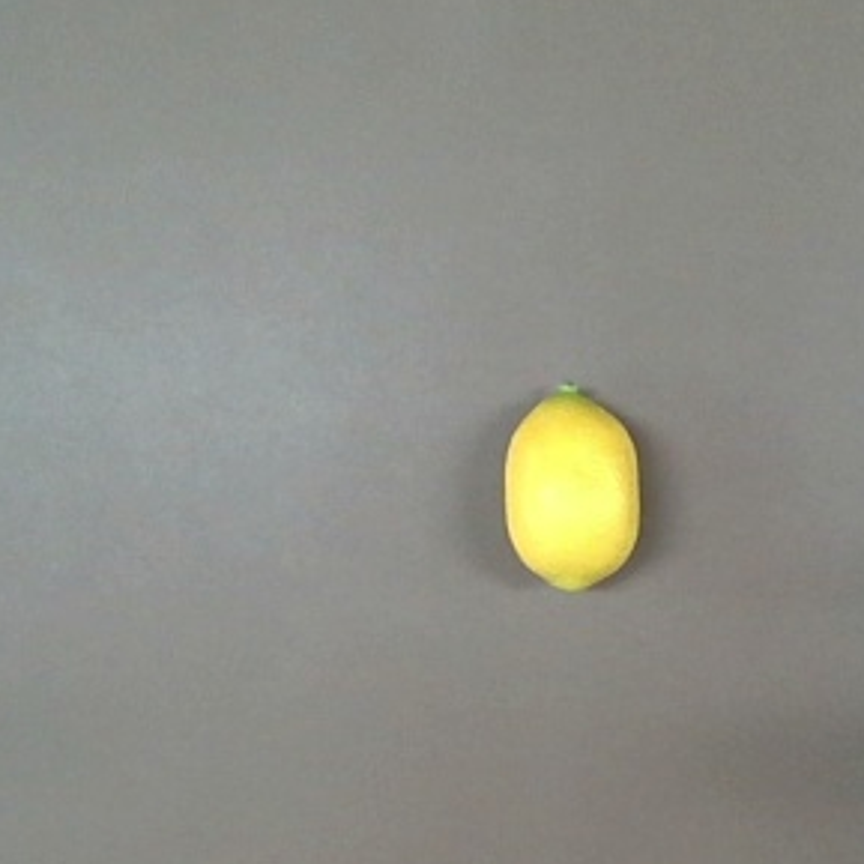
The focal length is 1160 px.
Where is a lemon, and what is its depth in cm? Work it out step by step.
Location: (575, 452)
Opposite edges: (572, 387), (572, 590)
Apparent span = 590 − 387 = 203 px
Real span ≈ 9.3 cm
Distance = focal length × real span / apparent span = 1160 × 9.3 / 203 = 53.1 cm
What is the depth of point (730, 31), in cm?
53.5
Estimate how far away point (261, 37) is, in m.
0.541
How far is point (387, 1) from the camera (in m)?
0.538
